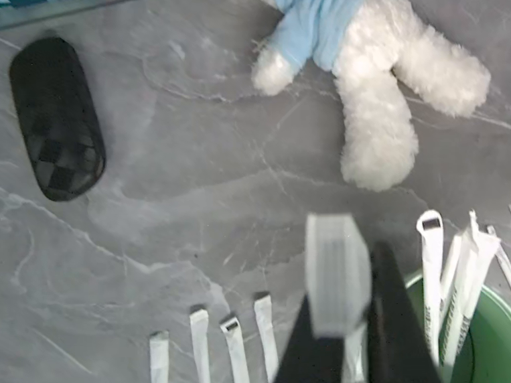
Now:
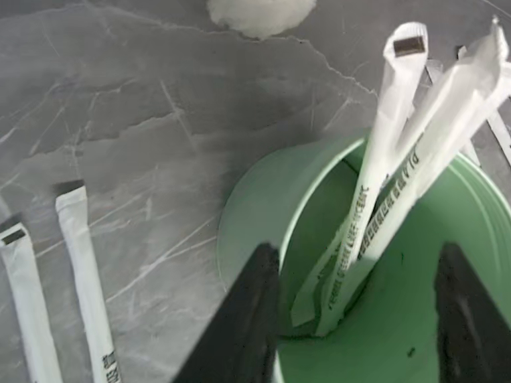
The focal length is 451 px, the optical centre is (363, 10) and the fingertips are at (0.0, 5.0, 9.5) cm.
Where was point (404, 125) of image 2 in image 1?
[442, 268]
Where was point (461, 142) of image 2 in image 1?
[477, 284]
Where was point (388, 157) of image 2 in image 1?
[439, 288]
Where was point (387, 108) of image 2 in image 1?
[428, 258]
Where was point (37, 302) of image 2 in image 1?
[244, 373]
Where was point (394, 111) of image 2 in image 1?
[432, 259]
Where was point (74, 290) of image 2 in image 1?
[264, 369]
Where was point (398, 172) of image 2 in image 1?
[449, 299]
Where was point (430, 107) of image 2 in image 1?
[452, 259]
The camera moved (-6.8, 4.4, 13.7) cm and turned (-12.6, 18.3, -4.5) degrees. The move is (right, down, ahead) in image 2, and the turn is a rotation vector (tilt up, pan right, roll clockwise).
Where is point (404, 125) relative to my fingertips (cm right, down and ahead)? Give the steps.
In image 1: (442, 268)
Lens distortion: small
Corrected for the turn = (442, 268) rotated by (12.6, -18.3, 4.5) degrees = (281, 149)
Parallax in x = 281 - 404 = -123 px
Pixels from centre = 281 - 363 = -82 px
Depth = (focal length · move right - pixels from centre · move ahead) / parallax = (451 · (-6.8) - (-82) · 13.7) / (-123) = (-3066.8 - (-1123.4)) / (-123) = -1943.4 / (-123) = 15.8 cm
Right of the camera ≈ 1.4 cm
Down from the camera ≈ 3.8 cm
From the fingertips = (right, down, depth) - fingertips = (1.4, 3.8, 15.8) - (0.0, 5.0, 9.5) = (1.4, -1.2, 6.3) cm
If I closed now, would that point be between the fingertips? no
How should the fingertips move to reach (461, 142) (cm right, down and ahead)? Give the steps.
In image 1: (477, 284)
Lens distortion: small
Corrected for the turn = (477, 284) rotated by (12.6, -18.3, 4.5) degrees = (311, 160)
Parallax in x = 311 - 461 = -150 px
Pixels from centre = 311 - 363 = -52 px
Depth = (focal length · move right - pixels from centre · move ahead) / parallax = (451 · (-6.8) - (-52) · 13.7) / (-150) = (-3066.8 - (-712.4)) / (-150) = -2354.4 / (-150) = 15.7 cm
Right of the camera ≈ 3.4 cm
Down from the camera ≈ 4.3 cm
From the fingertips = (right, down, depth) - fingertips = (3.4, 4.3, 15.7) - (0.0, 5.0, 9.5) = (3.4, -0.7, 6.2) cm
If I closed now, would that point be between the fingertips? no
